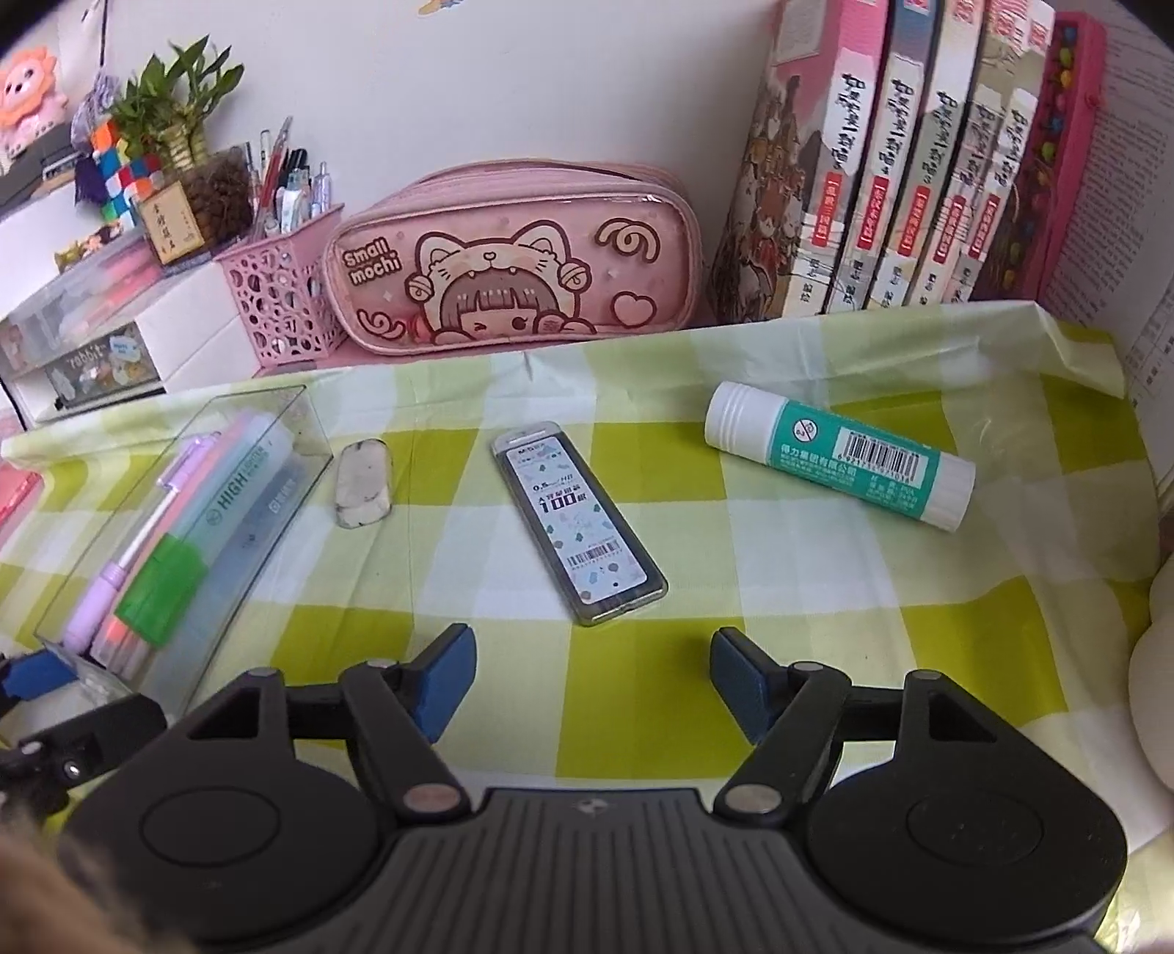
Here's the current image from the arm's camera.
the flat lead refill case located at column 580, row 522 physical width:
3.4 cm
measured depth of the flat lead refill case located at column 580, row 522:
20.5 cm
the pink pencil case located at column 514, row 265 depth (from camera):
28.2 cm
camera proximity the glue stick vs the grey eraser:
the glue stick
